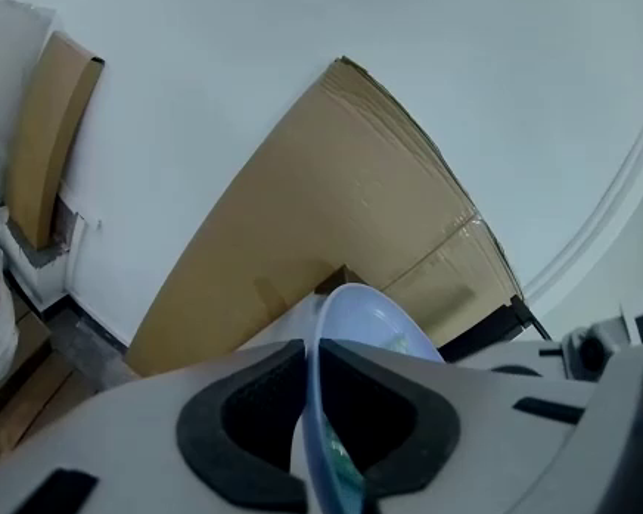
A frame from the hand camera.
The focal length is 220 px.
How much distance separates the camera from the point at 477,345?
Approximately 13.1 in.

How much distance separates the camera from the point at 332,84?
Approximately 9.5 in.

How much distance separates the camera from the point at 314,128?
Approximately 10.5 in.

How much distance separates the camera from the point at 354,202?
Approximately 12.2 in.

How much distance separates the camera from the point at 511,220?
Approximately 12.5 in.

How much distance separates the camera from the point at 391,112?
Approximately 10.0 in.

